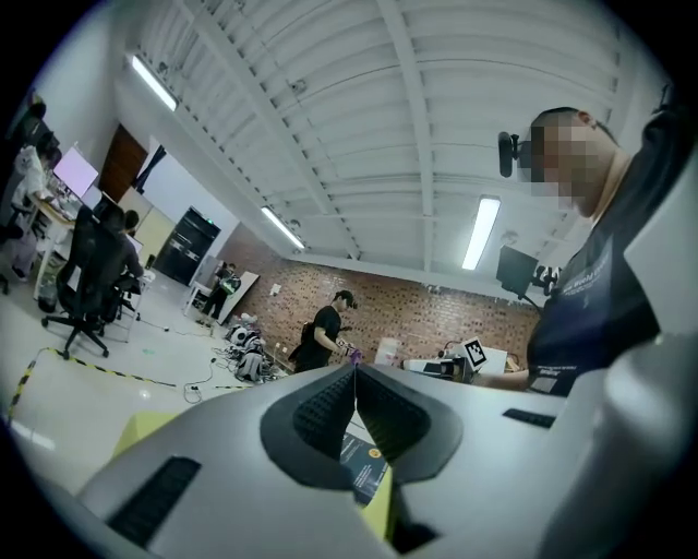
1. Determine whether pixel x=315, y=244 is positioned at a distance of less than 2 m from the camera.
nope
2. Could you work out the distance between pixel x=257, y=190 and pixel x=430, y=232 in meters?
They're about 3.15 m apart.
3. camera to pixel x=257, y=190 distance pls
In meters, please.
Close to 2.73 m.
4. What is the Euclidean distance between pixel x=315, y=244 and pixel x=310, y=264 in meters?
The distance is about 0.53 m.
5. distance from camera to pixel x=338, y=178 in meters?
I'd estimate 2.00 m.
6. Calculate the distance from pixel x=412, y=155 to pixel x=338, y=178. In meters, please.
My estimate is 1.01 m.
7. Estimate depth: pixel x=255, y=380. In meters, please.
Around 1.87 m.
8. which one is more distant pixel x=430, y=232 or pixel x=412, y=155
Pixel x=430, y=232 is farther.
